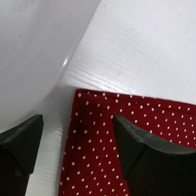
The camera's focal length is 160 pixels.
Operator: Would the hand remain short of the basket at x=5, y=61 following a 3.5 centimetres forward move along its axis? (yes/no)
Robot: no
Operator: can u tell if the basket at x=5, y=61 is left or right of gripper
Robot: Left, I think.
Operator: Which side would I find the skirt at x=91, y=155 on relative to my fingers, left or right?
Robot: That's right.
